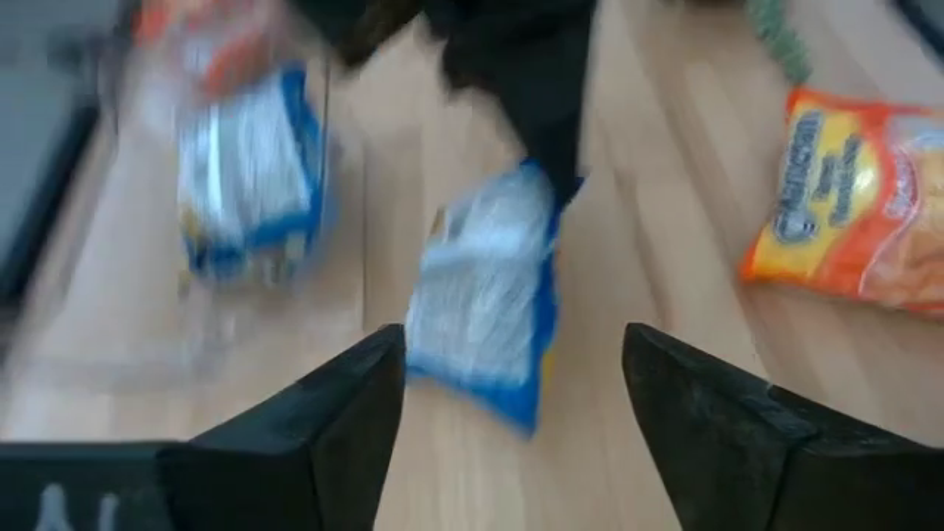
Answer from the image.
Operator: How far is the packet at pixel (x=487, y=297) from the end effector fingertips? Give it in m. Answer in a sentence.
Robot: I'd put it at 0.102 m.
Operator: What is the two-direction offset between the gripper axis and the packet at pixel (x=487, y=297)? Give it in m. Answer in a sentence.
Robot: Move 0.005 m to the left and 0.028 m down.
